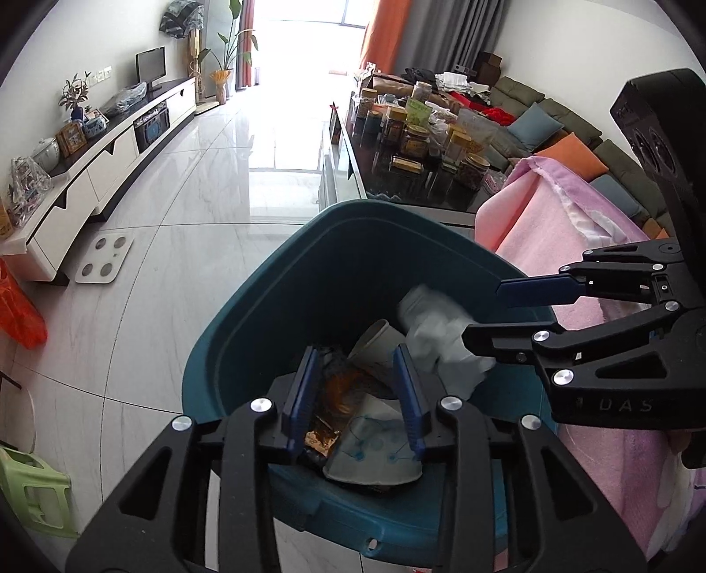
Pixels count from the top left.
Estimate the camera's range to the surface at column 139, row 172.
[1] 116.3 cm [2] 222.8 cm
[1]

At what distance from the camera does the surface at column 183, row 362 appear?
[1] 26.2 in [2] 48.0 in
[1]

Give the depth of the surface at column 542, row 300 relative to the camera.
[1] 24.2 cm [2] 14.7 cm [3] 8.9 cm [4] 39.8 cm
[2]

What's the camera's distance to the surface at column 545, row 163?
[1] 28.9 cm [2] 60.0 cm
[1]

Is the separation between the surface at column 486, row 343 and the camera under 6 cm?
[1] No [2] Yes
[1]

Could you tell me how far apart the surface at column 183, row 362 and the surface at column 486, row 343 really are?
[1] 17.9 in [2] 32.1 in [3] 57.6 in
[2]

